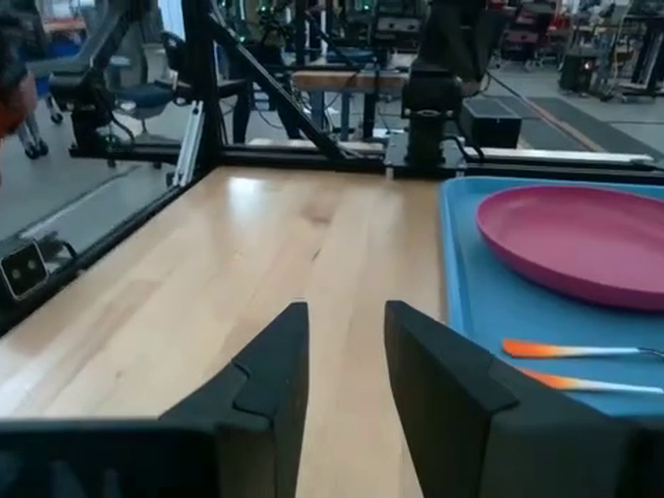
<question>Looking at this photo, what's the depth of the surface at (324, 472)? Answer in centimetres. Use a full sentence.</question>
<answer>The distance from the camera to the surface at (324, 472) comes out to 25.8 cm.</answer>
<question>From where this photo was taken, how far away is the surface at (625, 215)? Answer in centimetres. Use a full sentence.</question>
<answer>The range from the camera to the surface at (625, 215) is 54.9 cm.</answer>
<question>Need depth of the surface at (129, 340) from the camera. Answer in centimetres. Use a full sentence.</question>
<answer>The camera is separated from the surface at (129, 340) by 35.8 cm.</answer>
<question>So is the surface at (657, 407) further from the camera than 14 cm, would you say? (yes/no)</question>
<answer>Yes</answer>
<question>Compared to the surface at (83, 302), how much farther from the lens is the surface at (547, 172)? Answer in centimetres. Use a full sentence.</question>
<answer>Seen from the camera, the surface at (547, 172) lies further off than the surface at (83, 302) by about 32.1 cm.</answer>
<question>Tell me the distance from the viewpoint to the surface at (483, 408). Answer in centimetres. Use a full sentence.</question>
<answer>Seen from the camera, the surface at (483, 408) lies at a depth of 6.3 cm.</answer>
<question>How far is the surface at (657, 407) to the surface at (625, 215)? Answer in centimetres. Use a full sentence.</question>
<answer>Between the surface at (657, 407) and the surface at (625, 215), the distance is 31.7 cm.</answer>
